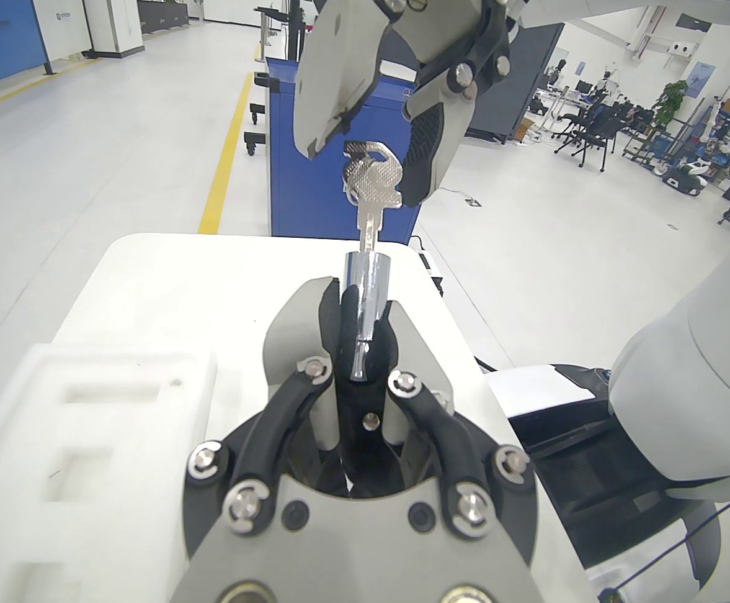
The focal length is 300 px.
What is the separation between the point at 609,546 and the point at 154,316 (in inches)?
35.74

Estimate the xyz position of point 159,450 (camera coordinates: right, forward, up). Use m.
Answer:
(-0.197, 0.269, -0.142)

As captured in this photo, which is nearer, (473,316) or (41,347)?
(41,347)

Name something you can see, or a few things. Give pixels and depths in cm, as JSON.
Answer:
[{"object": "chrome cylinder lock", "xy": [367, 278], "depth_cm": 11.6}, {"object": "silver key", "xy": [372, 181], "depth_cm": 12.2}]

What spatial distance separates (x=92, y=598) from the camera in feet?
0.600

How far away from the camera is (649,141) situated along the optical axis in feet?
17.265

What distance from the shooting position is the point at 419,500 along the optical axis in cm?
5.9

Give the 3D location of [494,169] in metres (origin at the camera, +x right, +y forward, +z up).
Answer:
(1.553, 3.549, 1.583)

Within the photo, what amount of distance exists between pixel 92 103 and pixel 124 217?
7.951 feet

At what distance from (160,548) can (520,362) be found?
1512 millimetres

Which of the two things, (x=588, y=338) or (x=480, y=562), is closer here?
(x=480, y=562)

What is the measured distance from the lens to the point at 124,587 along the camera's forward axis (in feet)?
0.632

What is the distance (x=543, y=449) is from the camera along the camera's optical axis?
27.11 inches

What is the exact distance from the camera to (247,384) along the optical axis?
37.3cm

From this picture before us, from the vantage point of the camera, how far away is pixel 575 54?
575.7 cm

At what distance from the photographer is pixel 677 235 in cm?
326.0

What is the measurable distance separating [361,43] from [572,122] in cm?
663.1

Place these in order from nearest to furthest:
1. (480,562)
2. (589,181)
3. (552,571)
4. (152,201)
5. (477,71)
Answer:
(480,562) → (477,71) → (552,571) → (152,201) → (589,181)
